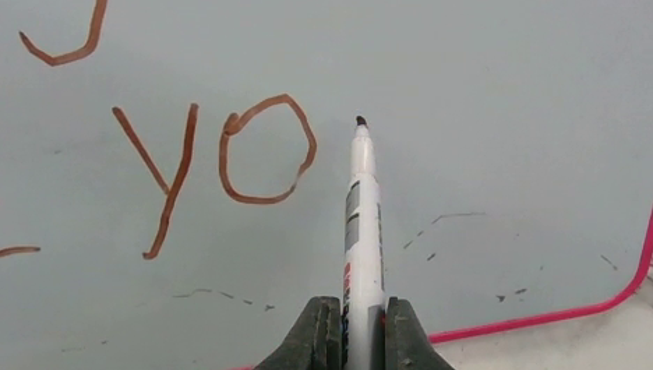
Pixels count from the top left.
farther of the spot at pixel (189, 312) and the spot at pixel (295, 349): The spot at pixel (189, 312).
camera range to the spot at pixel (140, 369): 27 centimetres.
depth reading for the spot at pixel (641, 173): 25 centimetres.
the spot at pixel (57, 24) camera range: 19 centimetres.
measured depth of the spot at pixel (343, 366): 9 centimetres.
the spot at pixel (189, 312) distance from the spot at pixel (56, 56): 11 centimetres.
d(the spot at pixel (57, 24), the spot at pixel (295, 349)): 14 centimetres.
